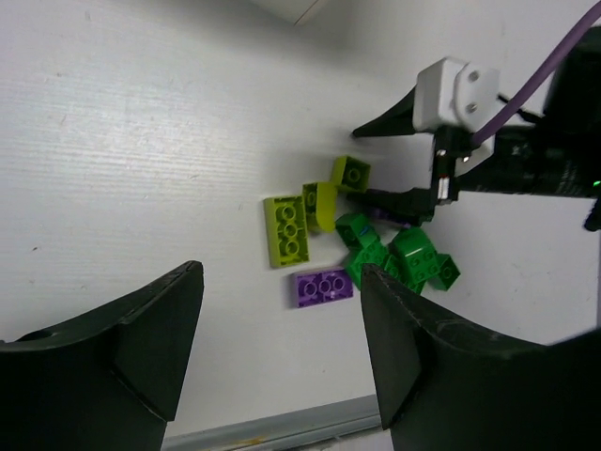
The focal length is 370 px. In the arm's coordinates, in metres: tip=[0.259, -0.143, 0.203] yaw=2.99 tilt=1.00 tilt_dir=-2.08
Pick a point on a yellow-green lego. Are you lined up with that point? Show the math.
Yellow-green lego: pixel (285, 211)
Where the gripper would land if it went straight down: (181, 253)
Error right in the image ≈ 0.091 m
Error up in the image ≈ 0.037 m
Image right, in the arm's axes = (cos(yaw), sin(yaw)) = (cos(2.99), sin(2.99)) = (-0.989, 0.151)
Image up, in the arm's axes = (-sin(yaw), cos(yaw)) = (-0.151, -0.989)
Move = error right · image right + error up · image up = 0.091 · (-0.989, 0.151) + 0.037 · (-0.151, -0.989) = (-0.096, -0.023) m
New position = tip + move = (0.259, -0.143) + (-0.096, -0.023) = (0.163, -0.166) m
Length of the move = √((-0.096)² + (-0.023)²) = 0.099 m
Lined up (within 0.02 m)? 0.099 ≥ 0.02, so no
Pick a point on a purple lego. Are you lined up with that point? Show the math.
Purple lego: pixel (324, 286)
Where the gripper would land if it went straight down: (181, 253)
Error right in the image ≈ 0.134 m
Error up in the image ≈ -0.033 m
Image right, in the arm's axes = (cos(yaw), sin(yaw)) = (cos(2.99), sin(2.99)) = (-0.989, 0.151)
Image up, in the arm's axes = (-sin(yaw), cos(yaw)) = (-0.151, -0.989)
Move = error right · image right + error up · image up = 0.134 · (-0.989, 0.151) + (-0.033) · (-0.151, -0.989) = (-0.128, 0.053) m
New position = tip + move = (0.259, -0.143) + (-0.128, 0.053) = (0.131, -0.090) m
Length of the move = √((-0.128)² + 0.053²) = 0.139 m
Lined up (within 0.02 m)? 0.139 ≥ 0.02, so no
